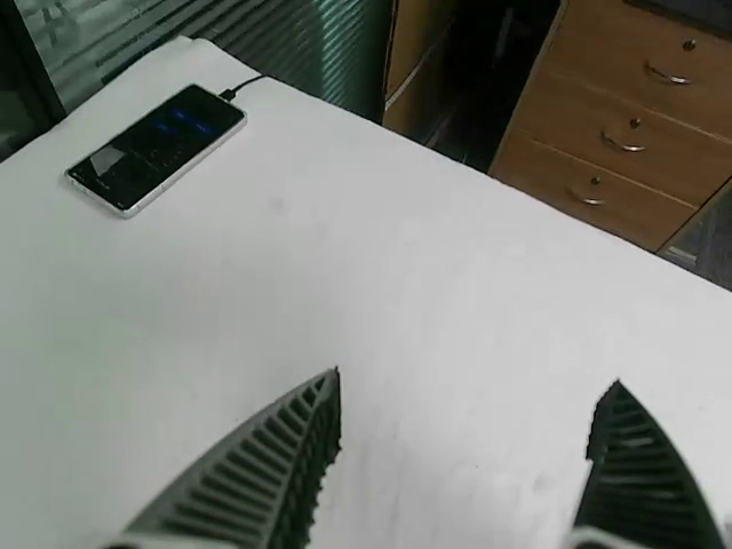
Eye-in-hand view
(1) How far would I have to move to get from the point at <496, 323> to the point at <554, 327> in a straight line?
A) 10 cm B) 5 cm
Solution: B
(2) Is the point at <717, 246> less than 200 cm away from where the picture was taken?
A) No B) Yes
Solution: B
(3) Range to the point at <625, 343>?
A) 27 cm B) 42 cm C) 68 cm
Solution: B
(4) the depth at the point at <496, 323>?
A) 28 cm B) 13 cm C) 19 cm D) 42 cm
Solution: D
